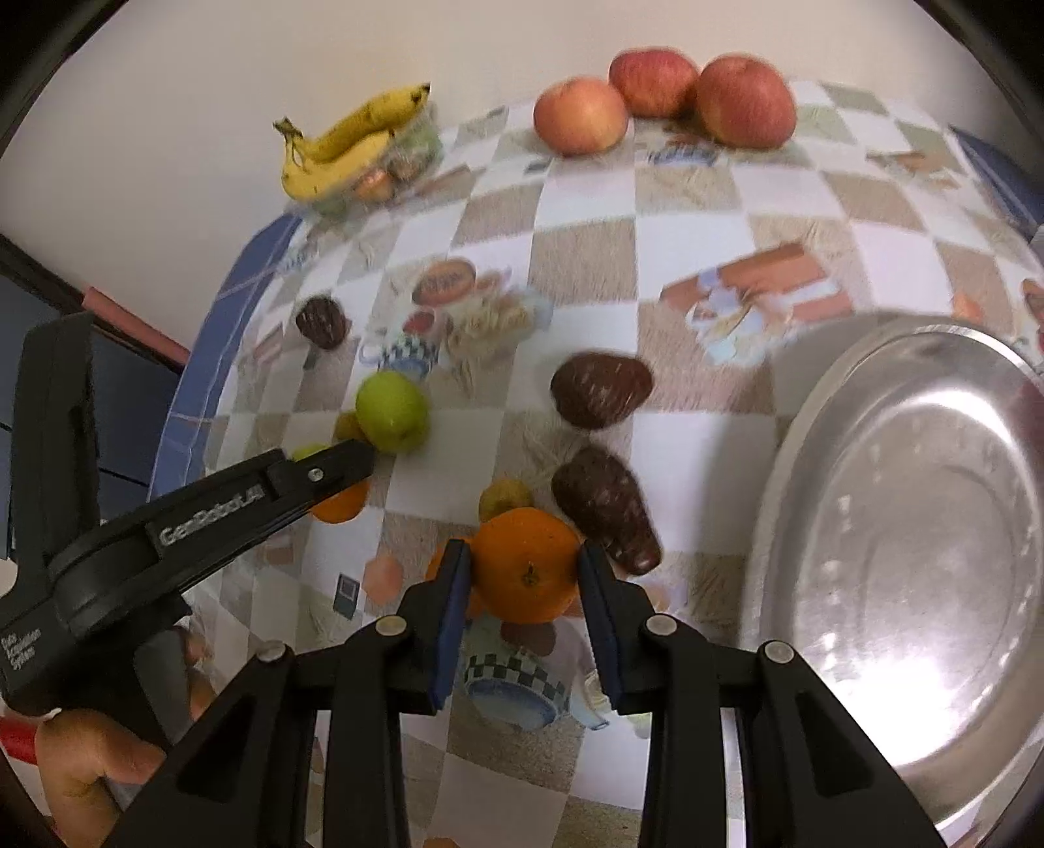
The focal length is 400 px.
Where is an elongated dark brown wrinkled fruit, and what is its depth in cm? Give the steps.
Location: (596, 490)
Edge pixels: (569, 461), (659, 563)
Span in the image = √((659 - 569)² + (563 - 461)²) = 136 px
Real span ≈ 5.4 cm
Depth = focal length × real span / span in the image = 400 × 5.4 / 136 = 15.9 cm
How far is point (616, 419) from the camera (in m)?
0.17
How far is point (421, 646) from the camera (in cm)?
7.2
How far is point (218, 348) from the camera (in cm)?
44.2
